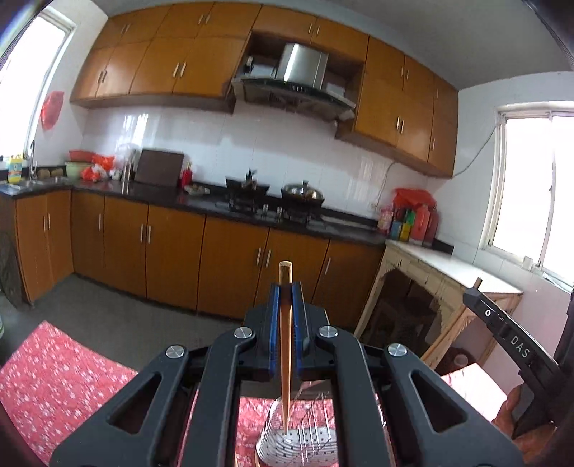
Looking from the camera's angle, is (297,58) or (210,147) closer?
(297,58)

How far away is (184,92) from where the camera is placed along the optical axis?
1168 mm

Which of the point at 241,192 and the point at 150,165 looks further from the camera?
the point at 150,165

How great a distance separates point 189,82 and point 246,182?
0.855 meters

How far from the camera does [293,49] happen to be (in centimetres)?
122.2

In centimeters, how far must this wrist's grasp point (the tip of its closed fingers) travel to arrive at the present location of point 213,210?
117.5

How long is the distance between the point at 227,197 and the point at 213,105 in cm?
73.1

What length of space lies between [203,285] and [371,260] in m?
1.114

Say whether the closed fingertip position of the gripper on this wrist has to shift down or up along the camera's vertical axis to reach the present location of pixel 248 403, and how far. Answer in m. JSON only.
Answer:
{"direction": "down", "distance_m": 0.261}

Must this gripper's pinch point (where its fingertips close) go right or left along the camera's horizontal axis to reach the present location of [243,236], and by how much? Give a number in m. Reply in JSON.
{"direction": "left", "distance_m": 0.248}

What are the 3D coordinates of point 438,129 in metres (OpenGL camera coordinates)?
(1.360, 0.929, -1.466)

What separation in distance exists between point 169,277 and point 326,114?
1630mm

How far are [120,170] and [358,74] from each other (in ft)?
7.011

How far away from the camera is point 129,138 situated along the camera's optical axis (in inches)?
58.94

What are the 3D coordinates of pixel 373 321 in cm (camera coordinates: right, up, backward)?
(58.3, -59.1, -132.3)

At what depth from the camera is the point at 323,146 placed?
1.758 metres

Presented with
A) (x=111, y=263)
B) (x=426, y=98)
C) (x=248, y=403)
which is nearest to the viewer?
(x=248, y=403)

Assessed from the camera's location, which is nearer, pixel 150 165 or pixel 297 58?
pixel 297 58

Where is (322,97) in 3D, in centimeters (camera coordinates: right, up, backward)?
(23.9, 89.1, -125.0)

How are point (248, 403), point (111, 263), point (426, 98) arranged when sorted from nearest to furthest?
1. point (248, 403)
2. point (111, 263)
3. point (426, 98)

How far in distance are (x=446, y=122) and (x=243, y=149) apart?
187.7 cm

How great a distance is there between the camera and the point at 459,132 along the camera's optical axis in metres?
1.473

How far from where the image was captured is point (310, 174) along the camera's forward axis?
1800 millimetres

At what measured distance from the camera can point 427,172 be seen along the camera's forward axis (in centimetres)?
181.7

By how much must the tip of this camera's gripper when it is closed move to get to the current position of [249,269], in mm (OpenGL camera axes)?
(-222, -184, -1193)

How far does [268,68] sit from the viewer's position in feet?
4.972

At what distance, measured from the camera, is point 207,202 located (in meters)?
1.351
